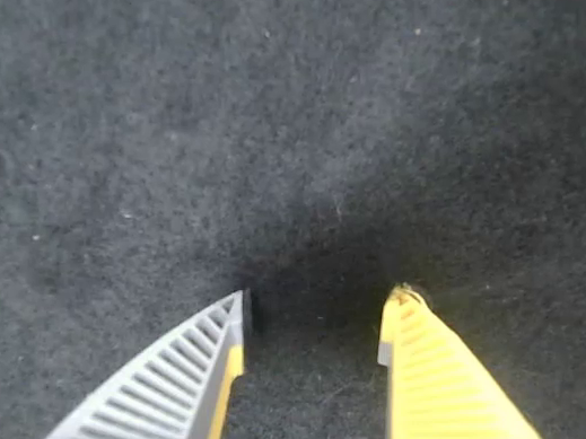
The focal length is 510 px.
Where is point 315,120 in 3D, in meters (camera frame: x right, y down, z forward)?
(0.005, -0.020, 0.105)

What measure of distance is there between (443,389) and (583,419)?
0.222ft

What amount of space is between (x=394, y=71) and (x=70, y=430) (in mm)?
86

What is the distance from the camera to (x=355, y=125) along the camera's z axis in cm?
10.5

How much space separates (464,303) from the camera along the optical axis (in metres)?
0.121

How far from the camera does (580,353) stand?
5.00 inches

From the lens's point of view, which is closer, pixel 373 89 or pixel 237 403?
pixel 373 89

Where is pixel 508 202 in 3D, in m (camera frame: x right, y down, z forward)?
(0.046, -0.004, 0.113)

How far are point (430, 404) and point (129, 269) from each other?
0.069 meters

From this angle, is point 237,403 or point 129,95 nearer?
point 129,95

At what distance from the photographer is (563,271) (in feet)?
0.389

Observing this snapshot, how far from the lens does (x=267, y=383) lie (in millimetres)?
127

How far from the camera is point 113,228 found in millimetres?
111

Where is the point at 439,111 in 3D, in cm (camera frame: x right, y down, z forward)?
(2.9, -2.2, 10.5)

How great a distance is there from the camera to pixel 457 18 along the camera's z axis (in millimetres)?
100

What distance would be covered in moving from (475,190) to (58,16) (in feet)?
0.296

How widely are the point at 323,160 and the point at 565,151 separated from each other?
50 mm

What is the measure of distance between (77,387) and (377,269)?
0.079 m

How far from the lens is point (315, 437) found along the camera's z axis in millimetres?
133

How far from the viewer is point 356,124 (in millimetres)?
105

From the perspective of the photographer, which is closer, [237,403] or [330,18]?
[330,18]
